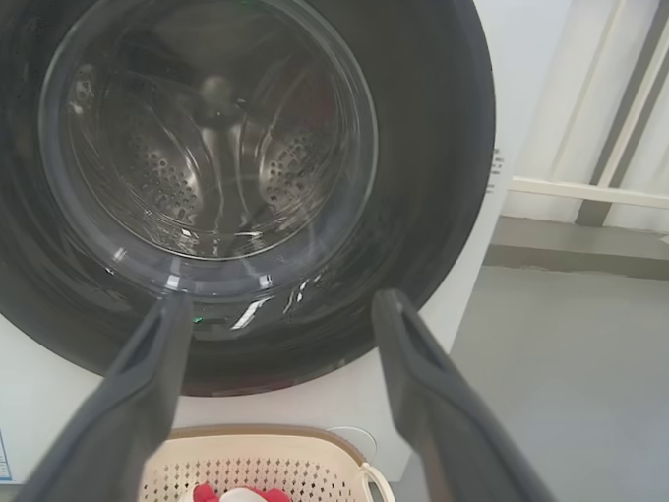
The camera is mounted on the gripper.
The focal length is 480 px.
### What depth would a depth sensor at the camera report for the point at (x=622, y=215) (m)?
1.715

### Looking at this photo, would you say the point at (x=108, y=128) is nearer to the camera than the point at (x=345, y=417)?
yes

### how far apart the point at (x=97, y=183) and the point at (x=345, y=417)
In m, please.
0.387

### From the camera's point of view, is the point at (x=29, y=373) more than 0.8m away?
no

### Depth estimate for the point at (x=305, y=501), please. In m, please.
0.592

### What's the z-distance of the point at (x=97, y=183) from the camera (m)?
0.433

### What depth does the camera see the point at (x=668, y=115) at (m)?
1.517

